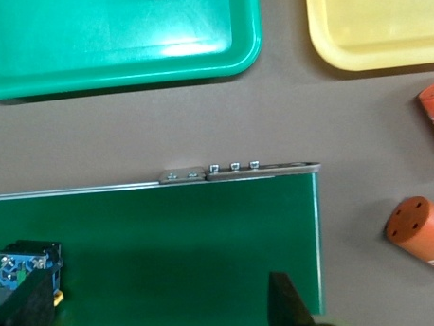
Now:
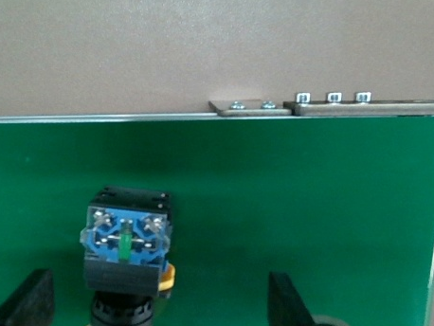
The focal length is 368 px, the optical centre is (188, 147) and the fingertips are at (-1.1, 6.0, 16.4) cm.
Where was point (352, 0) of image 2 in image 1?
[257, 94]
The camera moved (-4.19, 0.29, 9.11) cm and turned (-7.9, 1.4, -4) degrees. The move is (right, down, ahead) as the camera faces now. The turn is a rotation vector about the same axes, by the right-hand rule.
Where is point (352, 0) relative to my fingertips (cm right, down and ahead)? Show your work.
Match in image 1: (257, 94)
Lens distortion: small
Without the rotation = (257, 94) rotated by (7.9, -1.4, 4) degrees = (255, 46)
Shift in x = 255 − 352 = -97 px
Pixels from centre = 255 − 188 = 67 px
Depth = (focal length × move right − pixels from centre × move ahead) ÷ shift = (368 × (-4.19) − 67 × 9.11) ÷ (-97) = (-1541.92 − 610.37) ÷ (-97) = -2152.29 ÷ (-97) = 22.2 cm
Right of the camera ≈ 10.0 cm
Down from the camera ≈ -9.0 cm
Offset = (right, down, depth) − fingertips = (10.0, -9.0, 22.2) − (-1.1, 6.0, 16.4) = (11.1, -15.0, 5.8) cm
Between the fingers? no
